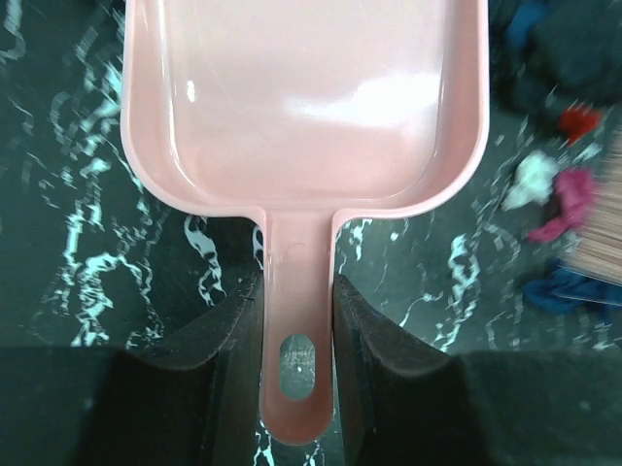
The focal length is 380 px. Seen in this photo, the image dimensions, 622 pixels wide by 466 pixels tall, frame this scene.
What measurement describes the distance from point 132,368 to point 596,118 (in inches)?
15.76

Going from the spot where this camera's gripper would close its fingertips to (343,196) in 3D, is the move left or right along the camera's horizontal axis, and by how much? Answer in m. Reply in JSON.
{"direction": "right", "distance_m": 0.020}

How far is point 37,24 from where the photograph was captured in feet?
1.006

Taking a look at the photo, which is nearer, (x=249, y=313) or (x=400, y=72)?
(x=249, y=313)

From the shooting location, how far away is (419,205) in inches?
5.33

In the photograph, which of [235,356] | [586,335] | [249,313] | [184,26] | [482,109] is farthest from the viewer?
[586,335]

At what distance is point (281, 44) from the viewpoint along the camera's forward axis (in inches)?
6.57

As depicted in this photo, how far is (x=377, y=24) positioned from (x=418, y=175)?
0.068 metres

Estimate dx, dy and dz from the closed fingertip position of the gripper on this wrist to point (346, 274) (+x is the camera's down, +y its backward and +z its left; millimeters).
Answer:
(13, -164, -37)

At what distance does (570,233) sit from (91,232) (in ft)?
1.318

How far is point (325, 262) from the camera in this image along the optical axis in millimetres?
139

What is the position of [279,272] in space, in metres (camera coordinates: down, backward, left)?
(0.013, -0.138, 0.009)

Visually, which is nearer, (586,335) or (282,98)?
(282,98)

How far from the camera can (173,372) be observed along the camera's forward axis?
43mm

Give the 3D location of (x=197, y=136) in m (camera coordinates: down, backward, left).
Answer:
(-0.044, -0.169, 0.047)

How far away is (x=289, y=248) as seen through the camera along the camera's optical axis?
13.9 centimetres

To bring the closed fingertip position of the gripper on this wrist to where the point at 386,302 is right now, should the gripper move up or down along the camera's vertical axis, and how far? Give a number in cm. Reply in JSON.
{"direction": "down", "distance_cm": 3.7}

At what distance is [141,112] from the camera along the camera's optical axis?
147 mm

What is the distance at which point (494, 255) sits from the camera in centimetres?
32.2

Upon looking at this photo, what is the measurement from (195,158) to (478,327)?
0.882ft

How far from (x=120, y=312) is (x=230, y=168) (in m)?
0.194

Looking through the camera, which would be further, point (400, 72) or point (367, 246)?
point (367, 246)

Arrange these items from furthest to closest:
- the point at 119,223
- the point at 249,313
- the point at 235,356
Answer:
the point at 119,223
the point at 249,313
the point at 235,356

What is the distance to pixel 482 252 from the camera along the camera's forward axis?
321 mm

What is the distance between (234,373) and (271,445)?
0.894 feet

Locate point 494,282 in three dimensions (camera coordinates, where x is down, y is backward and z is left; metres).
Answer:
(0.040, -0.320, -0.161)

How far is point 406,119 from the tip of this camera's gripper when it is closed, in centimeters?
8.6
